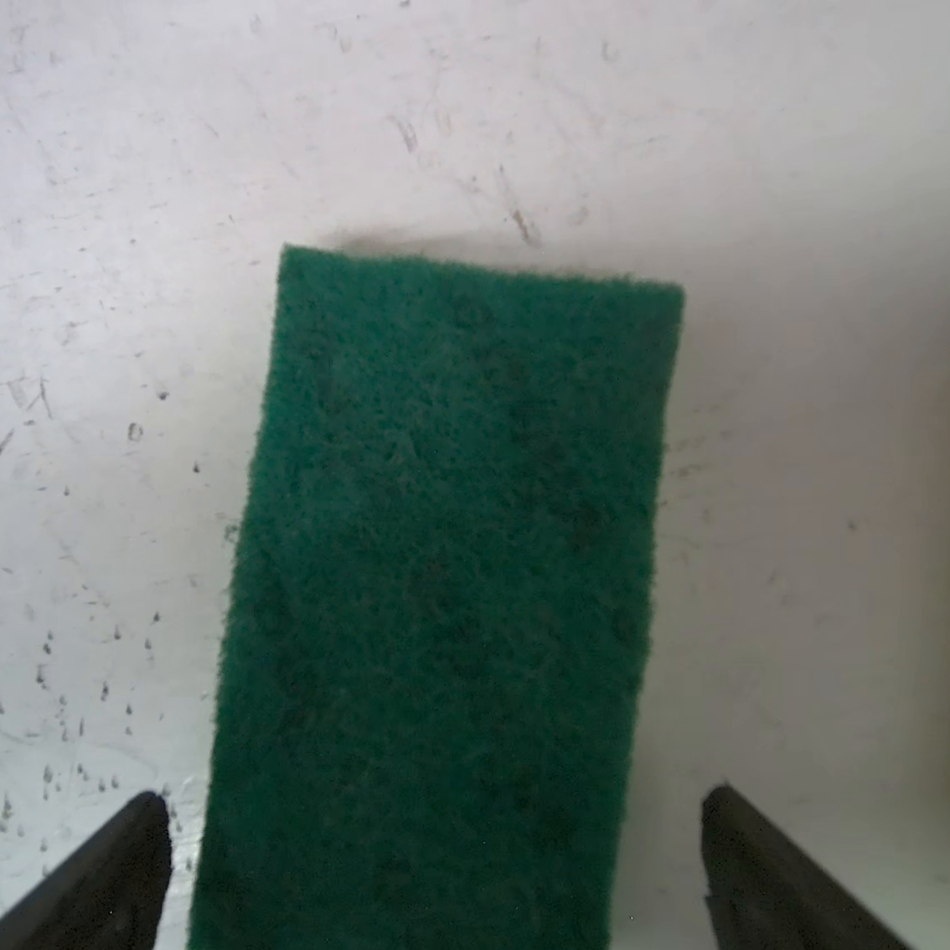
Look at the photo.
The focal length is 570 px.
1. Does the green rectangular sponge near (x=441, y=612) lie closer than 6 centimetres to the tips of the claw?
Yes.
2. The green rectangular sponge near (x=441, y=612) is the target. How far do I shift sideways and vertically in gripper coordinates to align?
0.2 centimetres right, 3.0 centimetres up.
